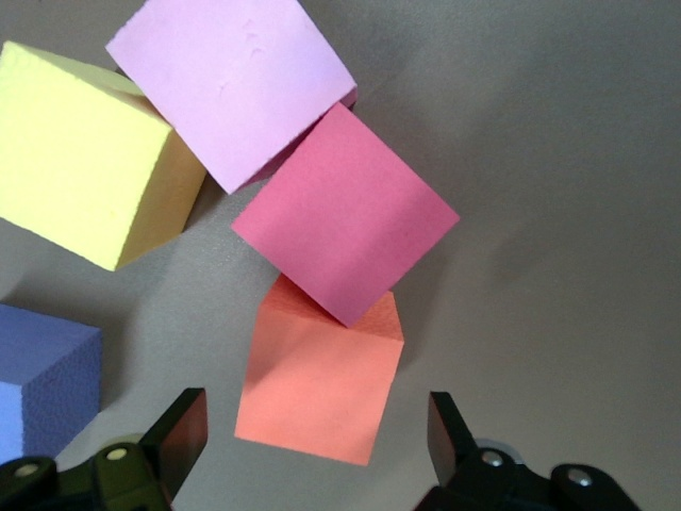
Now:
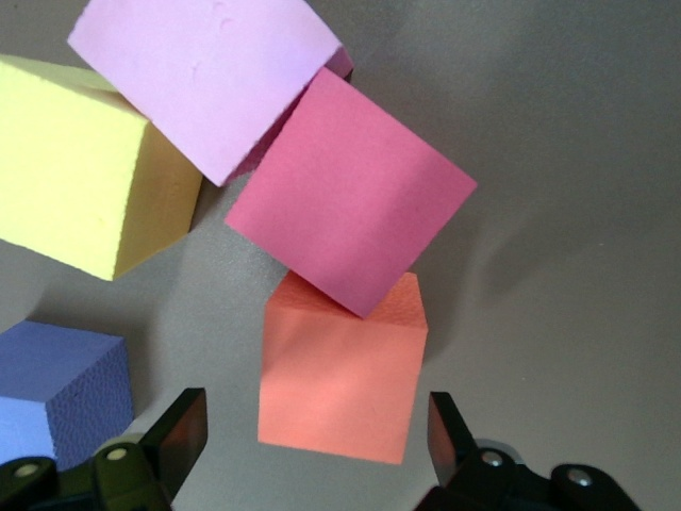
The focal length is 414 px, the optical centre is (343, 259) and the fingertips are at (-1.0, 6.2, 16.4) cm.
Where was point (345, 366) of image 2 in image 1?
[326, 370]
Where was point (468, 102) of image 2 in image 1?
[453, 144]
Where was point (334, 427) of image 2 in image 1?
[309, 427]
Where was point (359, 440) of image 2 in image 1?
[330, 441]
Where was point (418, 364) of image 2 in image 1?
[392, 372]
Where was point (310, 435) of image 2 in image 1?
[285, 435]
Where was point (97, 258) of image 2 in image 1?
[102, 248]
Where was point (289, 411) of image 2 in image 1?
[268, 411]
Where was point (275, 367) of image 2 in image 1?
[259, 369]
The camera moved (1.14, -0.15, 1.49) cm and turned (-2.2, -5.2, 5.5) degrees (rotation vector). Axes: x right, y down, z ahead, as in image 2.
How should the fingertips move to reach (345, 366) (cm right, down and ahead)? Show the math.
In image 1: (326, 370)
Lens distortion: small
Corrected for the turn = (326, 370) rotated by (2.2, 5.2, -5.5) degrees = (373, 353)
Disparity in x = 373 − 345 = 28 px
Pixels from centre = 373 − 343 = 30 px
Depth = (focal length × move right − pixels from centre × move ahead) ÷ disparity = (414 × 1.14 − 30 × 1.49) ÷ 28 = (471.96 − 44.7) ÷ 28 = 427.26 ÷ 28 = 15.3 cm
Right of the camera = (x − centre x) × depth ÷ focal length = (345 − 343) × 15.3 ÷ 414 = 0.1 cm
Down from the camera = (y − centre y) × depth ÷ focal length = (366 − 259) × 15.3 ÷ 414 = 4.0 cm
Offset = (right, down, depth) − fingertips = (0.1, 4.0, 15.3) − (-1.0, 6.2, 16.4) = (1.1, -2.2, -1.1) cm
Would closing now pinch that exact spot? no
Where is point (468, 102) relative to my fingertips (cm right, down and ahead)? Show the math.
In image 1: (453, 144)
Lens distortion: small
Corrected for the turn = (453, 144) rotated by (2.2, 5.2, -5.5) degrees = (483, 111)
Disparity in x = 483 − 468 = 15 px
Pixels from centre = 483 − 343 = 140 px
Depth = (focal length × move right − pixels from centre × move ahead) ÷ disparity = (414 × 1.14 − 140 × 1.49) ÷ 15 = (471.96 − 208.6) ÷ 15 = 263.36 ÷ 15 = 17.6 cm
Right of the camera = (x − centre x) × depth ÷ focal length = (468 − 343) × 17.6 ÷ 414 = 5.3 cm
Down from the camera = (y − centre y) × depth ÷ focal length = (102 − 259) × 17.6 ÷ 414 = -6.7 cm
Offset = (right, down, depth) − fingertips = (5.3, -6.7, 17.6) − (-1.0, 6.2, 16.4) = (6.3, -12.9, 1.2) cm
Would closing now pinch that exact spot? no
